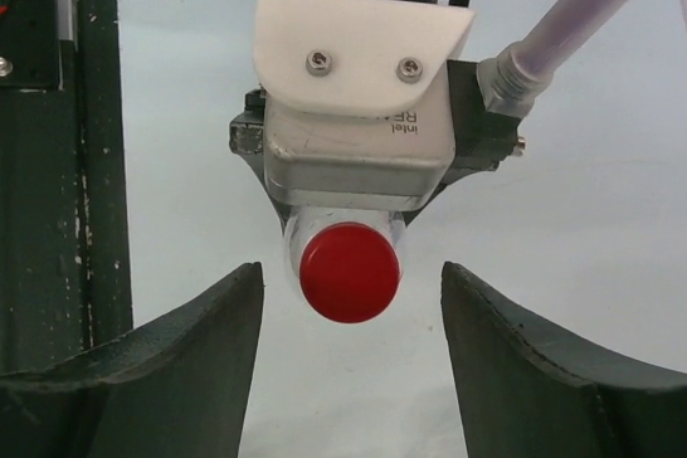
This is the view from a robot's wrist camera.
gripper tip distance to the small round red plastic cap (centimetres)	0.2
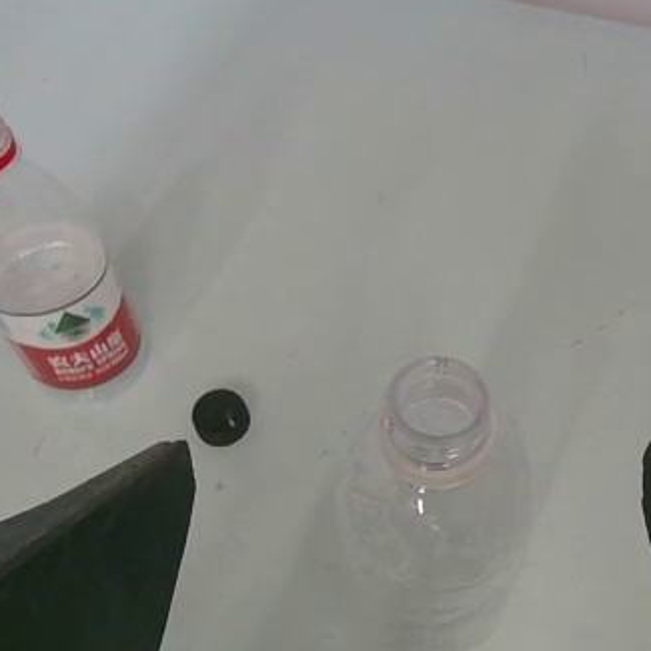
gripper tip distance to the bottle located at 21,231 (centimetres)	26.8
